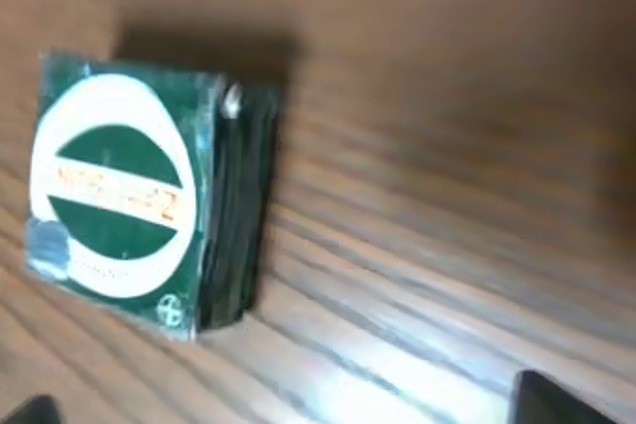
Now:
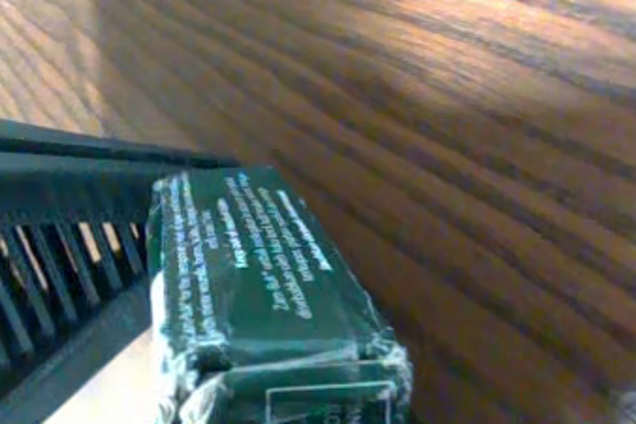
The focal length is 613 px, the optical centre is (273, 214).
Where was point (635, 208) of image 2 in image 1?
[328, 209]
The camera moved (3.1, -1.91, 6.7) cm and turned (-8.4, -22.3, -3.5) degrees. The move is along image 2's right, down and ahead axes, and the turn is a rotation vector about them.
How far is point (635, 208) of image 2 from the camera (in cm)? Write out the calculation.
In image 1: (328, 209)
Lens distortion: small
Without the rotation = (328, 209) rotated by (8.4, 22.3, 3.5) degrees = (597, 123)
Shift in y = 123 - 208 = -85 px
Pixels from centre = 123 - 214 = -91 px
Depth = (focal length · move down - pixels from centre · move ahead) / shift = (613 · (-1.91) - (-91) · 6.7) / (-85) = (-1170.83 - (-609.7)) / (-85) = -561.13 / (-85) = 6.6 cm
